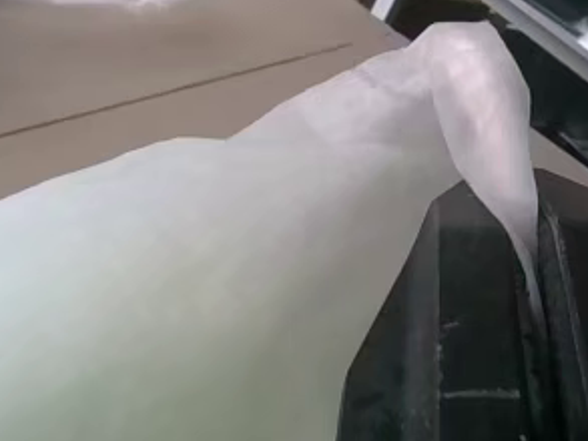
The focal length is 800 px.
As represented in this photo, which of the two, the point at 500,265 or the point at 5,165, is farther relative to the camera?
the point at 5,165

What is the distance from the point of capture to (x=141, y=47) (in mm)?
416

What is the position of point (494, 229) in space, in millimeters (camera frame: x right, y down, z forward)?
(19, 1, 75)

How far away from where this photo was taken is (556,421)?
6.2cm

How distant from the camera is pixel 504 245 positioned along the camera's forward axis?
0.073 metres

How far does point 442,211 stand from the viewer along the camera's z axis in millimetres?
79

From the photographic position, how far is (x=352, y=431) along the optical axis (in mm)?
63

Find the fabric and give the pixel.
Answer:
(95,353)

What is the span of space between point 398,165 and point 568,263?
3.7cm

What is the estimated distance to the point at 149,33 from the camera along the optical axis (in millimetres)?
431

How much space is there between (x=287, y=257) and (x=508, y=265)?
34 millimetres

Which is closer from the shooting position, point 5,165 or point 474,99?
point 474,99

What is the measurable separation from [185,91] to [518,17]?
0.917 metres

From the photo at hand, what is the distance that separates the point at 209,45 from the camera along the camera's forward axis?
456 mm

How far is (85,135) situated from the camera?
336 millimetres

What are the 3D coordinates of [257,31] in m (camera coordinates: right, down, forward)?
(-0.022, -0.121, 0.508)
